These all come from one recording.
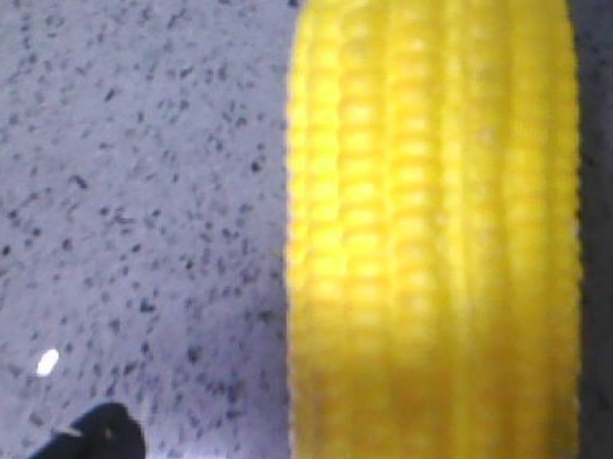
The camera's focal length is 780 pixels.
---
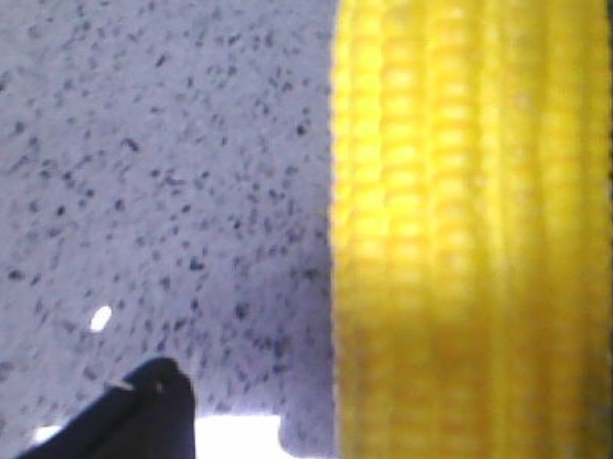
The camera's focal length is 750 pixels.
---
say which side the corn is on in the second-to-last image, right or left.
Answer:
Right.
